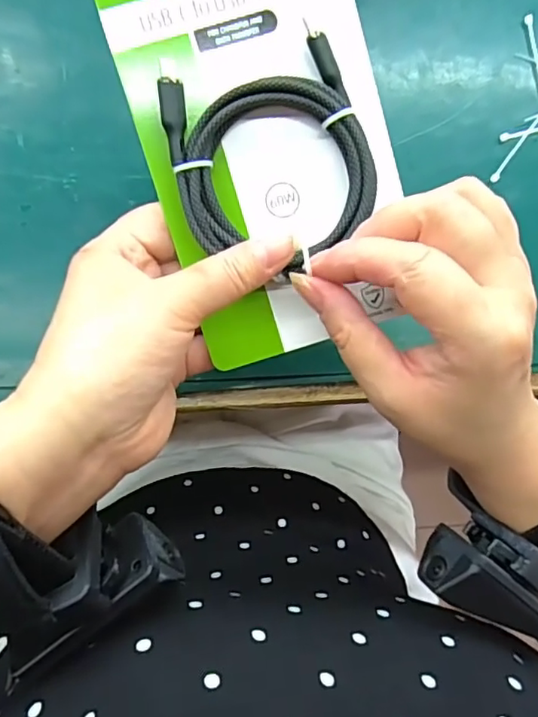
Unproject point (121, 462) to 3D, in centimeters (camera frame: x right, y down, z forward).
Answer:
(-5.5, 3.9, 21.2)

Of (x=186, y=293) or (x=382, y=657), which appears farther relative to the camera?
(x=382, y=657)

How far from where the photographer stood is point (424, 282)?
0.632ft

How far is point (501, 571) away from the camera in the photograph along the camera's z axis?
24.7cm

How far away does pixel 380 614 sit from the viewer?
26.5 cm

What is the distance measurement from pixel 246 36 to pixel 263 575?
0.252 metres

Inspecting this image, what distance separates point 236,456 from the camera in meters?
0.427

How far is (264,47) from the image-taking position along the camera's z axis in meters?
0.231

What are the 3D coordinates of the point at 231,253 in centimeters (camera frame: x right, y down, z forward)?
(-1.4, -4.1, 22.0)

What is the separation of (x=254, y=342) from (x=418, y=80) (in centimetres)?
21.1

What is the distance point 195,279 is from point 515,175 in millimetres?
243

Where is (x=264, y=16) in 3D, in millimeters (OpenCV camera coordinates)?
(-2, -138, 229)

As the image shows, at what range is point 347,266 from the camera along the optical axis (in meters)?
0.206

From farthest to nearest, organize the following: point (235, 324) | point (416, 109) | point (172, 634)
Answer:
point (416, 109), point (235, 324), point (172, 634)

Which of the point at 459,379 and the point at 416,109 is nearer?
the point at 459,379

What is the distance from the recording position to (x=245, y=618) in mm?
237

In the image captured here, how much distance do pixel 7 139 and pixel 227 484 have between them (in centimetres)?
25.1

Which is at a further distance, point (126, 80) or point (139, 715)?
point (126, 80)

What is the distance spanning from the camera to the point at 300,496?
15.96 inches

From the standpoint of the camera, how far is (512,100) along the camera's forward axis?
0.354m

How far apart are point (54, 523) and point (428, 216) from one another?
0.175m

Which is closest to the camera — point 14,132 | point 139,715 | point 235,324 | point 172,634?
point 139,715

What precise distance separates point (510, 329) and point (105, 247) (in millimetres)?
156
